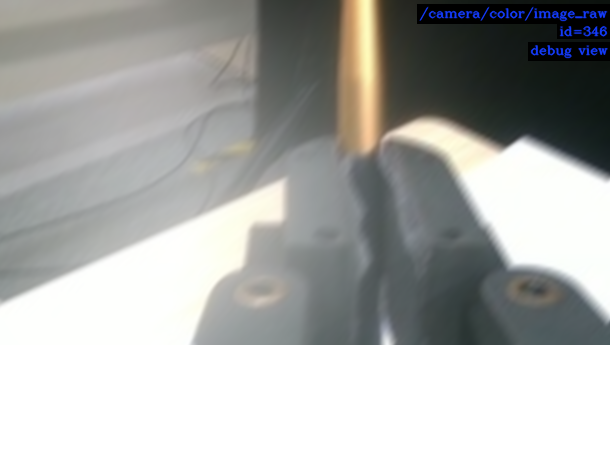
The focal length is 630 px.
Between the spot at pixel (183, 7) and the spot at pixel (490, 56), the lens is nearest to the spot at pixel (490, 56).
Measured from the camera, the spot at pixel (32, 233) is 1436 millimetres away.
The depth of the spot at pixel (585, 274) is 418 millimetres.
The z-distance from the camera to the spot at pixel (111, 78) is 1842 millimetres.
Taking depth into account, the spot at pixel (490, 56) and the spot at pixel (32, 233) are 1072 millimetres apart.
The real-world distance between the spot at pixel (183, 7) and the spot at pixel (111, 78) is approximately 350 millimetres.
